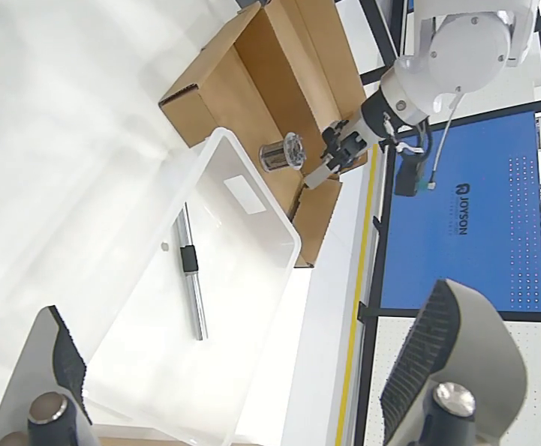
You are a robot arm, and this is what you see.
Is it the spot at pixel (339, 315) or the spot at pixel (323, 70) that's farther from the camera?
The spot at pixel (339, 315).
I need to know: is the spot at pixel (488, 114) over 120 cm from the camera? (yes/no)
Yes.
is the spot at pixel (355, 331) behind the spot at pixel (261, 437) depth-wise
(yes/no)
Yes.
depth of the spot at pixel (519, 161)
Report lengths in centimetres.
197 cm.
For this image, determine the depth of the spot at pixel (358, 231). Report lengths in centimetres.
214 cm.
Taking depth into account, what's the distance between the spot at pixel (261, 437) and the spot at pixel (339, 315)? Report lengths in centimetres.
141 cm.
